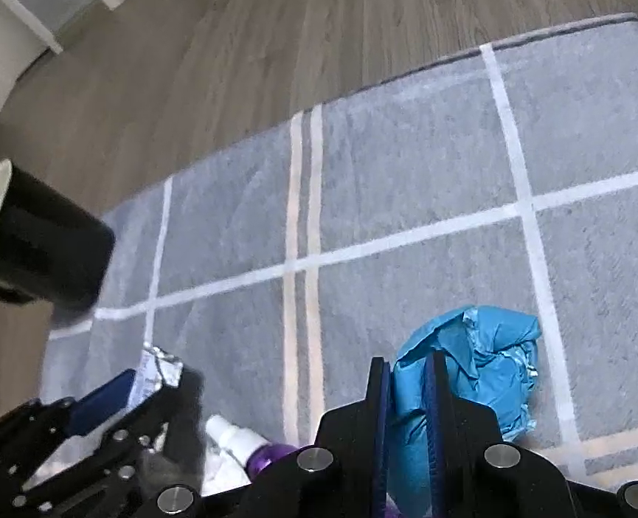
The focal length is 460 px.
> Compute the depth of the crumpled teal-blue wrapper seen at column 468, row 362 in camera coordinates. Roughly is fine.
Roughly 14 cm
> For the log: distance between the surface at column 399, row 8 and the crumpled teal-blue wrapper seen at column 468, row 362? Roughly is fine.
Roughly 70 cm
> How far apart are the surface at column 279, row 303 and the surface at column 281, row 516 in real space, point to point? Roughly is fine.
Roughly 19 cm
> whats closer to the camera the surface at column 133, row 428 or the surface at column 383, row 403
The surface at column 383, row 403
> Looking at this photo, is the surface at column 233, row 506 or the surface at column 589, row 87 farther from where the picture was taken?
The surface at column 589, row 87
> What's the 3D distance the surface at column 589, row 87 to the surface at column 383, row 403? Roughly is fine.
Roughly 21 cm
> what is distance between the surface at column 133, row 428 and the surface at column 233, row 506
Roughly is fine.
Roughly 15 cm
